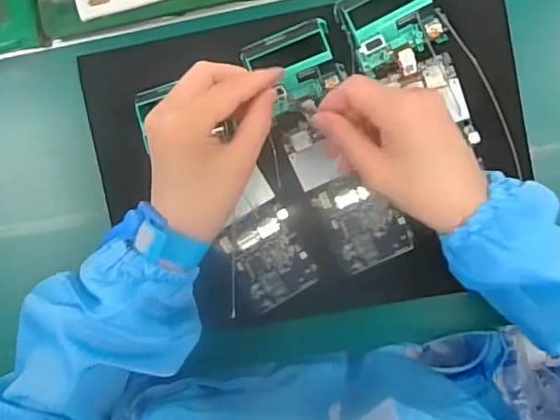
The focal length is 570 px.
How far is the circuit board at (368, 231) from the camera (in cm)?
46.9
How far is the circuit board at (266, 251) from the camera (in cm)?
47.4
